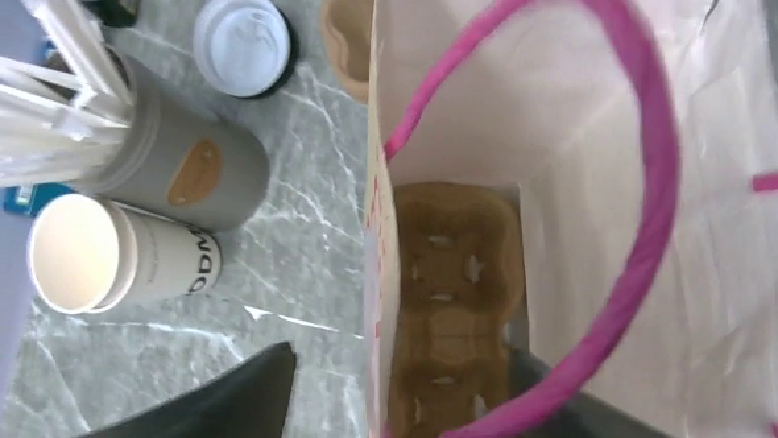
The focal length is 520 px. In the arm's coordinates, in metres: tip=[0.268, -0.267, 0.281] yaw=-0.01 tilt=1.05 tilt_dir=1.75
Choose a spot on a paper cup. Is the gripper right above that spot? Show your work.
Paper cup: pixel (100, 255)
Where the gripper would land: (521, 366)
Offset right in the picture ≈ -0.284 m
Offset up in the picture ≈ 0.076 m
Picture right, in the arm's axes = (cos(yaw), sin(yaw)) = (cos(-0.01), sin(-0.01)) = (1.000, -0.010)
Picture up, in the arm's axes = (-sin(yaw), cos(yaw)) = (0.010, 1.000)
Move = offset right × picture right + offset up × picture up = -0.284 × (1.000, -0.010) + 0.076 × (0.010, 1.000) = (-0.283, 0.079) m
New position = tip + move = (0.268, -0.267) + (-0.283, 0.079) = (-0.015, -0.188) m
Length of the move = √((-0.283)² + 0.079²) = 0.294 m
Lined up (within 0.02 m)? 0.294 ≥ 0.02, so no
